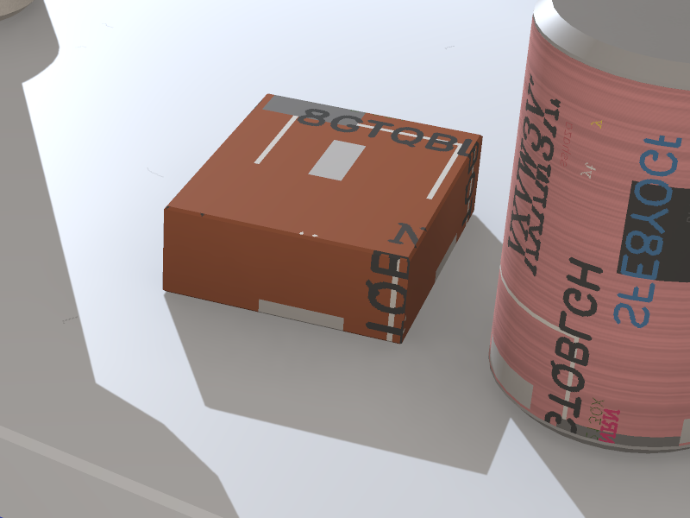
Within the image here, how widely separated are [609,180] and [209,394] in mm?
124

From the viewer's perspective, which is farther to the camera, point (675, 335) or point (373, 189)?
point (373, 189)

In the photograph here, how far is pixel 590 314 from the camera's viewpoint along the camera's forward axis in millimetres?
430

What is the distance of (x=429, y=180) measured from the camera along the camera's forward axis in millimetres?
515

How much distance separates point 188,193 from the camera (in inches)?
19.59

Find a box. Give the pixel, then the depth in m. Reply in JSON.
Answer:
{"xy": [323, 217], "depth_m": 0.491}

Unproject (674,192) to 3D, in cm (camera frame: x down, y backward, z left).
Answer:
(-1.6, -40.7, -7.8)

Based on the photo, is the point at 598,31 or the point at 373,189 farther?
the point at 373,189

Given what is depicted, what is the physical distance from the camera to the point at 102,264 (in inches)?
20.29

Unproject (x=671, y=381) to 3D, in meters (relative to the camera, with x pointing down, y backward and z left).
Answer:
(0.031, -0.434, -0.082)

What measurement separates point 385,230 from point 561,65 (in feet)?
0.309

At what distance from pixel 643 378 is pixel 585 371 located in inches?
0.58

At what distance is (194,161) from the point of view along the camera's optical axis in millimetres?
578

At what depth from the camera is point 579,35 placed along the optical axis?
408 mm

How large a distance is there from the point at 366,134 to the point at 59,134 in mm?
116

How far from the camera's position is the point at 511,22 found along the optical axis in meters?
0.708

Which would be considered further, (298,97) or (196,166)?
(298,97)

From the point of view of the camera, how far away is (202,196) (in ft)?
1.630
